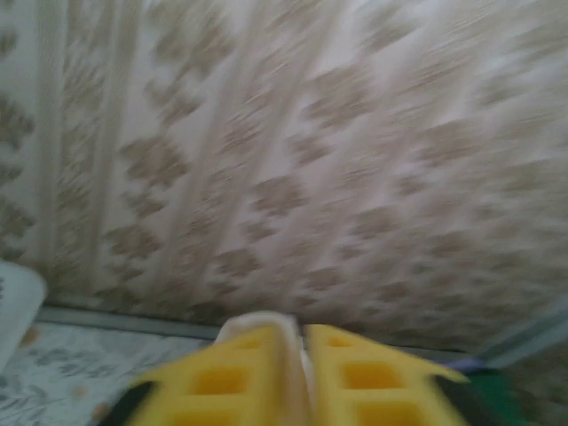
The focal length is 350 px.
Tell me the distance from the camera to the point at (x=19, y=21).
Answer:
It's 25.4 centimeters away.
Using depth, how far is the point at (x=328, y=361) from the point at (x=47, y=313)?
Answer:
Somewhere around 55.5 centimeters.
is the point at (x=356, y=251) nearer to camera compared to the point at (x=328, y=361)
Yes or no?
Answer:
No.
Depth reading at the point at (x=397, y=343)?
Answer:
75.7 centimeters or so.
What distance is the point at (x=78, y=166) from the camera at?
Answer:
Roughly 34.7 centimeters from the viewpoint.
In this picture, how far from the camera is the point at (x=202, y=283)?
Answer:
The depth is 51.3 centimeters.
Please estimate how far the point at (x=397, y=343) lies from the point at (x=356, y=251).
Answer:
It's about 37.1 centimeters.
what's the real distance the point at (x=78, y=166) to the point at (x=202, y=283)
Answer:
Roughly 24.1 centimeters.
